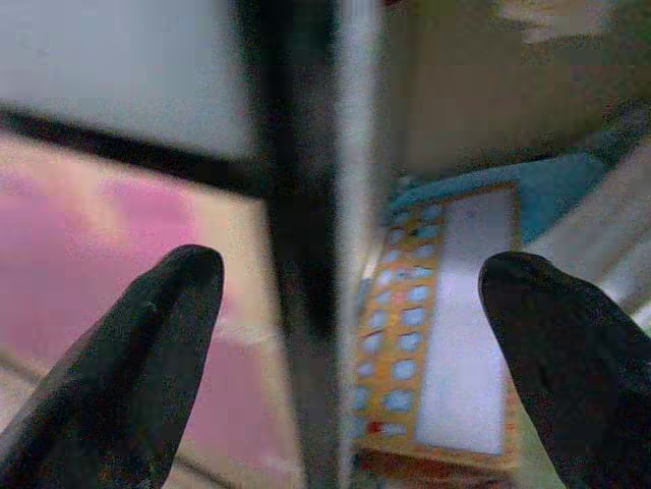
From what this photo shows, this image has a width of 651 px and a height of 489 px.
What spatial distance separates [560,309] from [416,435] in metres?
0.421

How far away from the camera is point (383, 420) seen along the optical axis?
477mm

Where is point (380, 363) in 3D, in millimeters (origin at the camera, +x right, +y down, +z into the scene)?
(66, 153, 530)

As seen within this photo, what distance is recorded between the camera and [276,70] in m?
0.131

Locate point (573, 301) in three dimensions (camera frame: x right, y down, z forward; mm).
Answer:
(41, 10, 70)

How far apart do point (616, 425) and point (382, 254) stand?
0.603m

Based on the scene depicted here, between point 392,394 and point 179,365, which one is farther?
point 392,394

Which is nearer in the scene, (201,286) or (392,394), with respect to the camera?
(201,286)

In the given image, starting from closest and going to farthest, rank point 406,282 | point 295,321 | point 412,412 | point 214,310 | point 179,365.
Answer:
point 179,365, point 214,310, point 295,321, point 412,412, point 406,282

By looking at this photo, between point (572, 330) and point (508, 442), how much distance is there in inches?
15.31

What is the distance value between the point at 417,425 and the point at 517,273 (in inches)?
16.18

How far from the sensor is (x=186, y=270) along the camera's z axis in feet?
0.267

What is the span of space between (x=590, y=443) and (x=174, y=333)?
2.71 inches

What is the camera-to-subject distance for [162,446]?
69 millimetres

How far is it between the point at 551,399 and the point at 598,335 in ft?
0.061

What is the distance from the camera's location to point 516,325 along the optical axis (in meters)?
0.085

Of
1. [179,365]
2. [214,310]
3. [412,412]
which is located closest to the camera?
[179,365]

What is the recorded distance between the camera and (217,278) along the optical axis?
0.320 ft

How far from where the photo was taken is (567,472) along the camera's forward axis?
0.220 feet

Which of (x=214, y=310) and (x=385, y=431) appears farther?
(x=385, y=431)

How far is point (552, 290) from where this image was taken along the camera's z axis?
7.4 centimetres

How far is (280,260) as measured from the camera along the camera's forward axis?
19.4cm

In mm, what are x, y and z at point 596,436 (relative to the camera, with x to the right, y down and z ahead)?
(40, 29, 62)
